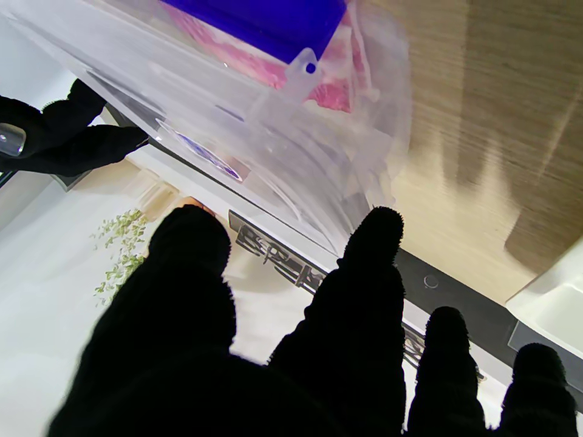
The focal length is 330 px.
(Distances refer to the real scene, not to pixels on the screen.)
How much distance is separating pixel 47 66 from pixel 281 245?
3.300 feet

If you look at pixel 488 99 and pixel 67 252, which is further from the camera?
pixel 67 252

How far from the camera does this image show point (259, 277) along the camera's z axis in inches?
24.26

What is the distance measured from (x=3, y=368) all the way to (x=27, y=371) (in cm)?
6.3

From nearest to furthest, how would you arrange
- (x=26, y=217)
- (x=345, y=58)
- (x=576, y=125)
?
(x=576, y=125) < (x=345, y=58) < (x=26, y=217)

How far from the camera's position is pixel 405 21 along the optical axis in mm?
120

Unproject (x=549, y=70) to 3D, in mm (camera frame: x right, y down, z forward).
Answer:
(83, -48, 96)

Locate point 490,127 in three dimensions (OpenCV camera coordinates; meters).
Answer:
(0.089, -0.041, 0.138)

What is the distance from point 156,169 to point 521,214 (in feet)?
2.832

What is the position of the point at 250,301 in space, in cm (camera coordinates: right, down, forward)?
(-6.9, 14.6, 59.6)

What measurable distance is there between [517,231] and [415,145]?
9.0 cm

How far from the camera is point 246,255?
0.656 metres

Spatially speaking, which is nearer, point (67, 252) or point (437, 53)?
point (437, 53)

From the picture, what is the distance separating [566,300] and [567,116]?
17.8 centimetres

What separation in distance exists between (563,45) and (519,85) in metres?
0.023

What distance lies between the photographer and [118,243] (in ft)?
2.676

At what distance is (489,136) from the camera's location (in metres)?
0.143

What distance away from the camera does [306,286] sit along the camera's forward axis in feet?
1.915

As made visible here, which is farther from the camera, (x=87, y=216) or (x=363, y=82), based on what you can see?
(x=87, y=216)

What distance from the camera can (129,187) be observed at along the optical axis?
916 mm

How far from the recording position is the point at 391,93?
6.25 inches

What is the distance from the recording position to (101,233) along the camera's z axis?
85.3 centimetres

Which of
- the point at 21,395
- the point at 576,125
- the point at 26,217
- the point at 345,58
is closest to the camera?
the point at 576,125
